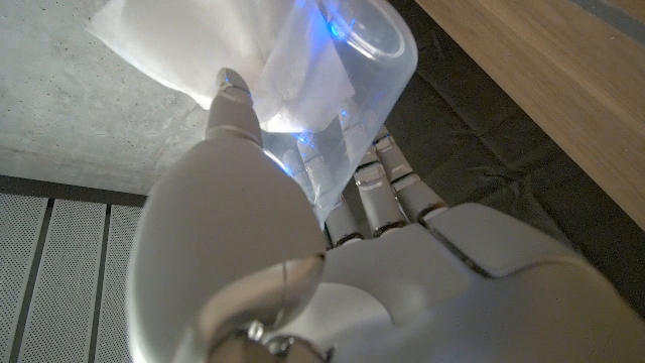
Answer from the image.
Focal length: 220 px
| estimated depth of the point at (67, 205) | 104.9 centimetres. |
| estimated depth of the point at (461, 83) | 50.1 centimetres. |
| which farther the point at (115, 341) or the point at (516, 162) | The point at (115, 341). |
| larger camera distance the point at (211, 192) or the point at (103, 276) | The point at (103, 276). |
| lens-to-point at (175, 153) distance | 115.5 centimetres. |
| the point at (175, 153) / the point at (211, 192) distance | 132.0 centimetres. |
